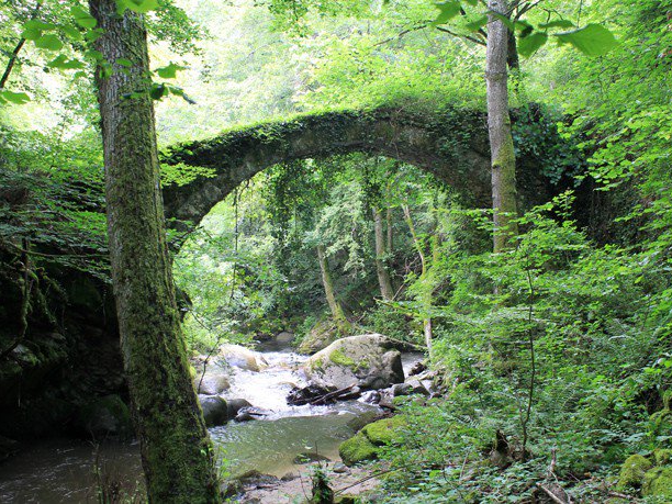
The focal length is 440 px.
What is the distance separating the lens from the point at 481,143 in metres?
8.58

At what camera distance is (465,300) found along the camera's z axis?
21.5 feet

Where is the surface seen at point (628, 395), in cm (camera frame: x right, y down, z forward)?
(205, 101, 313)

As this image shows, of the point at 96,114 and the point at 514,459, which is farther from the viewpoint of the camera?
the point at 96,114

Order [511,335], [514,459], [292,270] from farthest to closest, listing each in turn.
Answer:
[292,270] → [511,335] → [514,459]

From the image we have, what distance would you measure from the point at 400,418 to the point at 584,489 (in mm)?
3495

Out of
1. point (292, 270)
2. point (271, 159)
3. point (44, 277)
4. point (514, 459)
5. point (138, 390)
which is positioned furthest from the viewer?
point (292, 270)

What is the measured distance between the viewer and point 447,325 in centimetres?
1022

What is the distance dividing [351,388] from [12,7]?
8585 mm

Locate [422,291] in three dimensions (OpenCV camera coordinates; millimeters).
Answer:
(1572, 721, 8093)

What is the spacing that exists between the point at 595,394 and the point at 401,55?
1053 cm

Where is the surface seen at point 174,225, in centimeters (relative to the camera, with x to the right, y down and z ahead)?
(-283, -46, 768)

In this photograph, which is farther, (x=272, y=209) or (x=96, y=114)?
(x=272, y=209)

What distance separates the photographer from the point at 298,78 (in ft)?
58.2

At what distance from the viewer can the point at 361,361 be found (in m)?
9.79

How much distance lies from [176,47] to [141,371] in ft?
21.3

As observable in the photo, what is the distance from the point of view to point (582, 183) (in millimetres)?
8165

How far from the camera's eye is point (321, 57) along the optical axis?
31.9 ft

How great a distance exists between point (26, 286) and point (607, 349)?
6234 millimetres

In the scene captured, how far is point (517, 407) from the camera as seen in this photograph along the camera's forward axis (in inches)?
141

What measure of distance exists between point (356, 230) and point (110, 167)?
13.4 m

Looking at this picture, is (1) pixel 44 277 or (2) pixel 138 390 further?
(1) pixel 44 277

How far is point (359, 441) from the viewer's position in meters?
5.58
